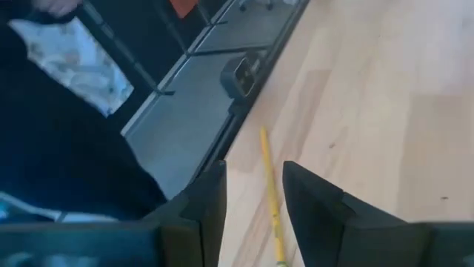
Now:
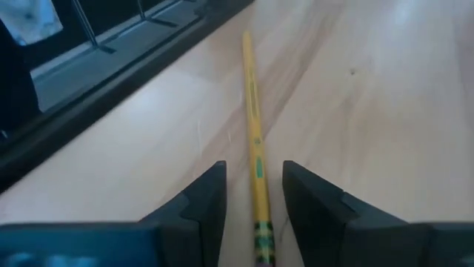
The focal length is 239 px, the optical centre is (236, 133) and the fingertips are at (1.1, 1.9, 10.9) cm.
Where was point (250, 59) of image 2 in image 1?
[267, 150]
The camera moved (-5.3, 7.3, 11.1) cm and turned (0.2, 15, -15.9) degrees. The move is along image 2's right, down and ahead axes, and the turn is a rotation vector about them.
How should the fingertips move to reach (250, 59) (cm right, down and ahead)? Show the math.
Same point in image 1: (267, 150)
Lens distortion: small
With the camera's turn undone = (267, 150) rotated by (-0.2, -15, 15.9) degrees = (199, 150)
Parallax in y = 150 − 59 = 91 px
Pixels from centre = 150 − 133 = 17 px
Depth = (focal length × move down − pixels from centre × move ahead) ÷ parallax = (239 × 7.3 − 17 × 11.1) ÷ 91 = (1744.7 − 188.7) ÷ 91 = 1556 ÷ 91 = 17.1 cm
Right of the camera = (x − centre x) × depth ÷ focal length = (250 − 236) × 17.1 ÷ 239 = 1.0 cm
Down from the camera = (y − centre y) × depth ÷ focal length = (59 − 133) × 17.1 ÷ 239 = -5.3 cm
Offset = (right, down, depth) − fingertips = (1.0, -5.3, 17.1) − (1.1, 1.9, 10.9) = (-0.1, -7.2, 6.2) cm
Between the fingers? no
